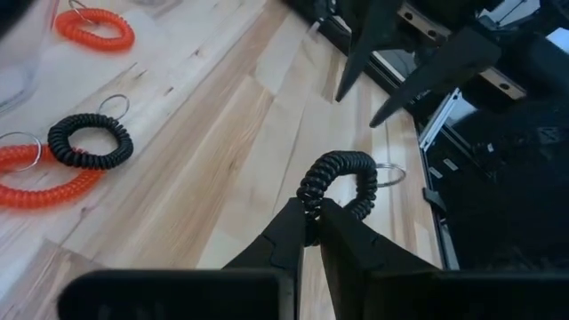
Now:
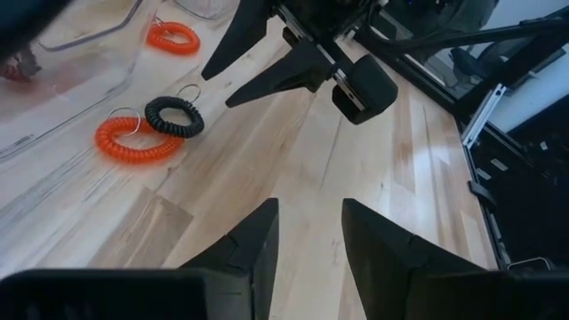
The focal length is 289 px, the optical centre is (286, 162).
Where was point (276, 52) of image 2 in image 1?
[230, 47]
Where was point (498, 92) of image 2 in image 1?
[455, 97]
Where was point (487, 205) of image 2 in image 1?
[439, 212]
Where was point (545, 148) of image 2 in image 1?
[491, 149]
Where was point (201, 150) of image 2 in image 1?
[128, 180]
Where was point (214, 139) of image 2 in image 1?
[147, 164]
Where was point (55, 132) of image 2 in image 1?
out of view
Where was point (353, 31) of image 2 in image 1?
[317, 22]
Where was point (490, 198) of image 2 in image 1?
[442, 205]
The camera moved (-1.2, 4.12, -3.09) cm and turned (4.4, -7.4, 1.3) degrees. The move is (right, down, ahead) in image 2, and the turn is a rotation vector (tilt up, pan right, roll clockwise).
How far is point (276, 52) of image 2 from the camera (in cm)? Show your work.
In image 1: (230, 47)
Lens distortion: small
Without the rotation = (230, 47) rotated by (-4.4, 7.4, -1.3) degrees = (267, 74)
Disparity in y = 74 - 52 = 22 px
Pixels from centre = 74 - 162 = -88 px
Depth = (focal length * move down - pixels from centre * move ahead) / disparity = (289 * 4.12 - (-88) * (-3.09)) / 22 = (1190.68 - 271.92) / 22 = 918.76 / 22 = 41.8 cm
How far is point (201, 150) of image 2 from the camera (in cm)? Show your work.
In image 1: (128, 180)
Lens distortion: small
Without the rotation = (128, 180) rotated by (-4.4, 7.4, -1.3) degrees = (173, 204)
Disparity in y = 204 - 150 = 54 px
Pixels from centre = 204 - 162 = 42 px
Depth = (focal length * move down - pixels from centre * move ahead) / disparity = (289 * 4.12 - 42 * (-3.09)) / 54 = (1190.68 - (-129.78)) / 54 = 1320.46 / 54 = 24.5 cm
